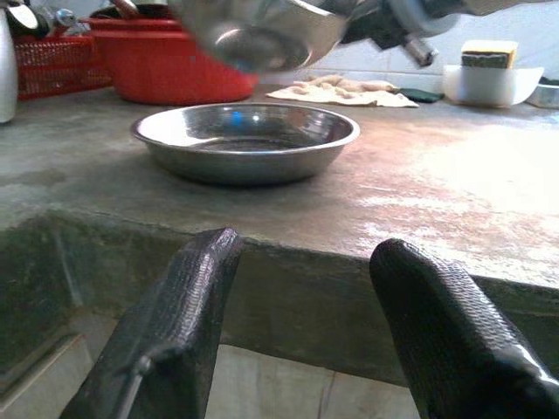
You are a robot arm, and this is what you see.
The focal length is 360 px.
How much larger is the depth of pixel (497, 210) than that of pixel (422, 270)?
Options: 88 millimeters | 130 millimeters | 60 millimeters | 192 millimeters
130 millimeters
How much larger is the depth of pixel (31, 56) than that of pixel (203, 374)?
Options: 280 millimeters | 425 millimeters
425 millimeters
Is pixel (103, 214) out past 80 millimeters from the camera?
Options: Yes | No
Yes
What is the depth value of pixel (300, 207)?
Options: 102 millimeters | 421 millimeters | 208 millimeters | 856 millimeters
208 millimeters
What depth would a depth sensor at the camera report for pixel (231, 207)?
Options: 116 millimeters | 66 millimeters | 205 millimeters | 37 millimeters
205 millimeters
Judging from the image, how far is pixel (300, 207) from pixel (497, 210)?
Options: 1130 millimeters | 117 millimeters | 250 millimeters | 531 millimeters
117 millimeters
